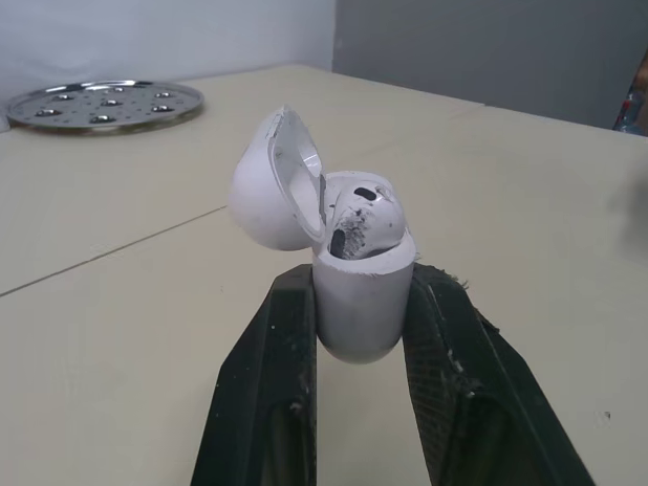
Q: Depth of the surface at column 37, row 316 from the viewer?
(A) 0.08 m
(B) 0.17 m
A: B
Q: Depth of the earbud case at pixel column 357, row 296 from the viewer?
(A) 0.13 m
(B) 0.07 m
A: B
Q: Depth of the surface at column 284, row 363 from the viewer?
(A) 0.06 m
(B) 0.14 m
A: A
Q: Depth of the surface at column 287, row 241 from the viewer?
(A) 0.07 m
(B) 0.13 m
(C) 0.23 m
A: A
